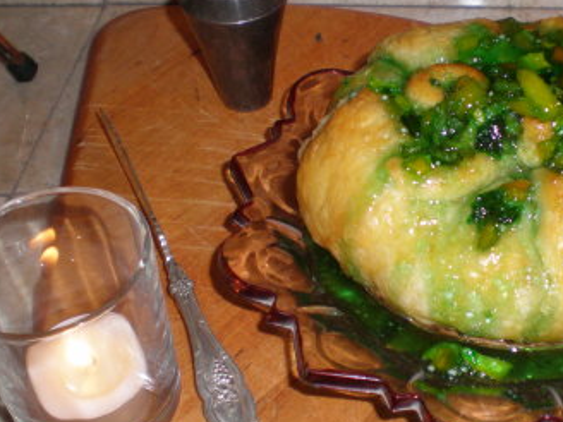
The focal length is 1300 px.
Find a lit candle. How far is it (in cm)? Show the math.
Position in the image: (88, 369)
Edges: (35, 390), (141, 349)
Size in pixels = sqrt((141 - 35)^2 + (390 - 349)^2) = 114 px
Real size: about 4.2 cm
Distance = focal length * real size / size in pixels = 1300 * 4.2 / 114 = 47.9 cm
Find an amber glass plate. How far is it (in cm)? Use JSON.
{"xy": [546, 400], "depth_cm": 43.8}
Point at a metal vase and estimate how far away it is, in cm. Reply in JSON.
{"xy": [239, 21], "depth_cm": 57.2}
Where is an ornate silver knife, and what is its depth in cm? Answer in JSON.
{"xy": [217, 376], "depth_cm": 48.7}
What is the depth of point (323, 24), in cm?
65.9
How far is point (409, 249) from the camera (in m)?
0.446
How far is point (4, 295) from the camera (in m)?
0.504
